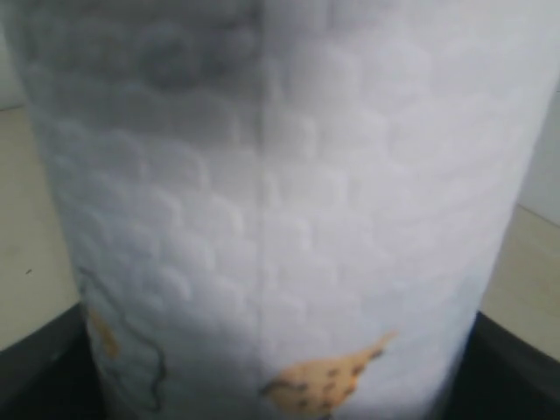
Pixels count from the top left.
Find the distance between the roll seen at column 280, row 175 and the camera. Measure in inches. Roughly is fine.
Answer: 2
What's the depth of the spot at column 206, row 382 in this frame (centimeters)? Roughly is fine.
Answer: 6
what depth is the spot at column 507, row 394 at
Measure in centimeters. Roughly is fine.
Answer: 7
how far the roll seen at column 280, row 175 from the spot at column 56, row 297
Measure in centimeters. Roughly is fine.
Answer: 30
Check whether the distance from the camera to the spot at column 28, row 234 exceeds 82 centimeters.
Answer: No.
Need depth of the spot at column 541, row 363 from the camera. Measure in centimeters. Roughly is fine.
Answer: 7
